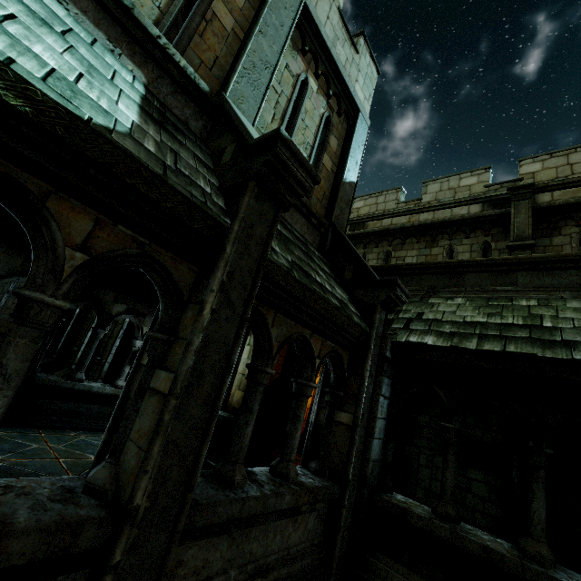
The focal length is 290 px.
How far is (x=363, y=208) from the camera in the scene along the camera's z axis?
42.1 feet

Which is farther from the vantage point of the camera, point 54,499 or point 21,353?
point 54,499

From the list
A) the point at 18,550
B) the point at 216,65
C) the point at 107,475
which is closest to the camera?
the point at 18,550

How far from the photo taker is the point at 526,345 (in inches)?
163

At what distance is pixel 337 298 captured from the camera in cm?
455

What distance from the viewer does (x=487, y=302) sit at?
535 centimetres

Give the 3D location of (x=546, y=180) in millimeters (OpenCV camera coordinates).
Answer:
(7800, -3367, 8867)

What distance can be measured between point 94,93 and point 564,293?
697cm

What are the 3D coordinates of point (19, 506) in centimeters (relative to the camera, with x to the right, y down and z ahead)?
(-170, 135, 182)

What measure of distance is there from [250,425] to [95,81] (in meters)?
3.52

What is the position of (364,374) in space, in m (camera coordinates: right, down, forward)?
(1.18, 1.34, 4.64)

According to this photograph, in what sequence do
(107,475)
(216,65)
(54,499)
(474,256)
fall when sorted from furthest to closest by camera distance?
(474,256)
(216,65)
(107,475)
(54,499)

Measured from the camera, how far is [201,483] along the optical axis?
293cm

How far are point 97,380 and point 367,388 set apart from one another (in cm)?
1013

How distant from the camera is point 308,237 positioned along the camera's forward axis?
20.0 feet

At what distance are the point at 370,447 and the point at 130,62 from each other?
20.1ft

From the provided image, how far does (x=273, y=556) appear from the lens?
10.9ft

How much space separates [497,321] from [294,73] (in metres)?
5.97

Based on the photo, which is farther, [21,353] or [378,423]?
[378,423]

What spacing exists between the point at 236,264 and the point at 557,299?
17.9 ft

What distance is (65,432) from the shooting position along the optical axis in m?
6.19

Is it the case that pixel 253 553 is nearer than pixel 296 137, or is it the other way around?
pixel 253 553

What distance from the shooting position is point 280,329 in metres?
3.66
